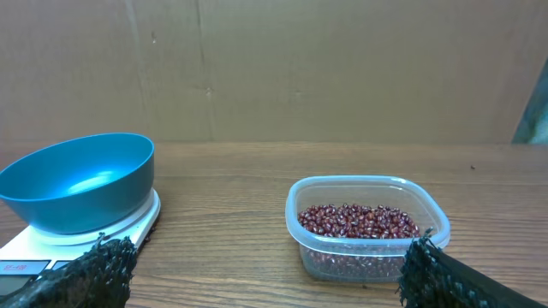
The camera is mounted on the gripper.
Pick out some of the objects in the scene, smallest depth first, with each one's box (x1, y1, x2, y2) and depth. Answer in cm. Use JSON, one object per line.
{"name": "clear plastic container", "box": [285, 175, 450, 282], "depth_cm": 26.0}
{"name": "white digital kitchen scale", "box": [0, 189, 161, 296], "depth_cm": 31.4}
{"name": "blue bowl", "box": [0, 133, 154, 234], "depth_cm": 40.1}

